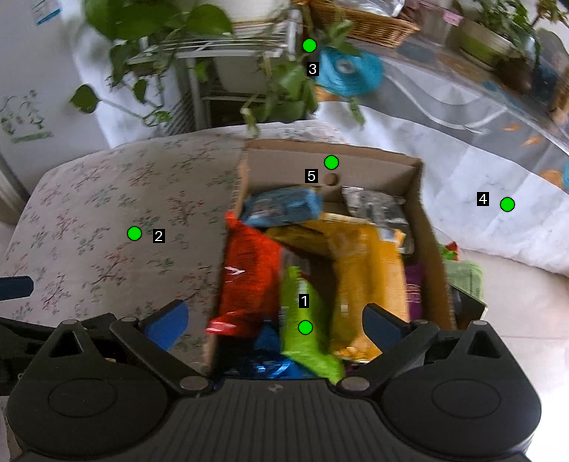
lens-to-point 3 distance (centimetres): 34.4
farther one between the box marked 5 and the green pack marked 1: box
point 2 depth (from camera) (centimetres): 29.5
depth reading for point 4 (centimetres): 46.7
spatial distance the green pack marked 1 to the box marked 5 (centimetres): 16.9
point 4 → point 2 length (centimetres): 71.2
